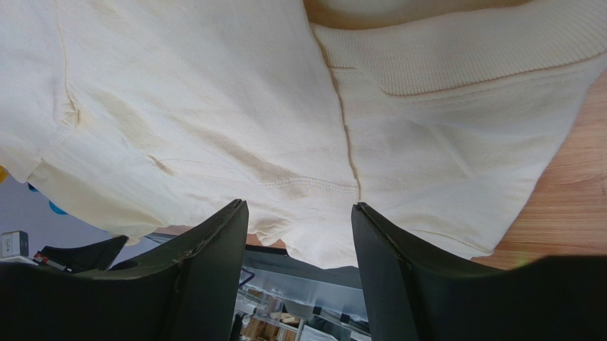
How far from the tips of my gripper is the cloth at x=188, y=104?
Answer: 97 mm
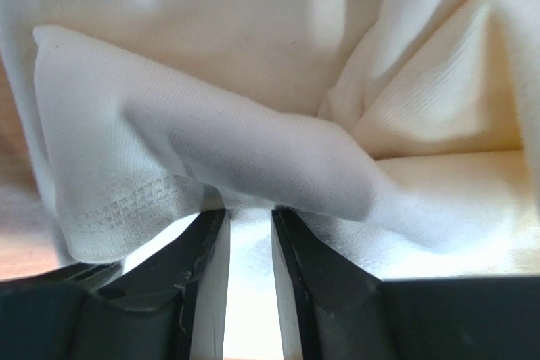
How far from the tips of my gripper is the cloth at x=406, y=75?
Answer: 70 mm
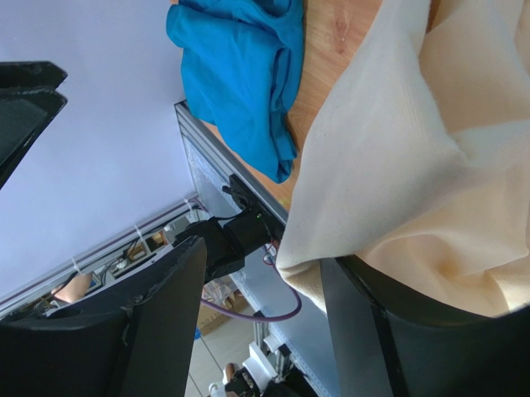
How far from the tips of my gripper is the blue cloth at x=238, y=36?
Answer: 263 mm
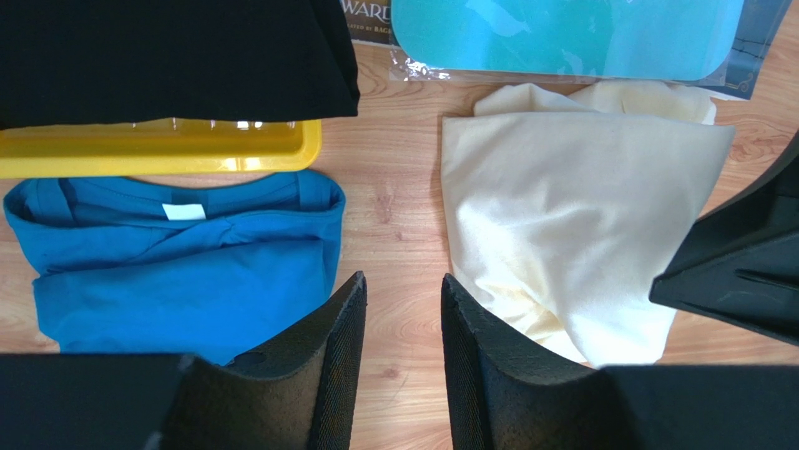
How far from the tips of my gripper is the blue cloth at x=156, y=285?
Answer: 222 mm
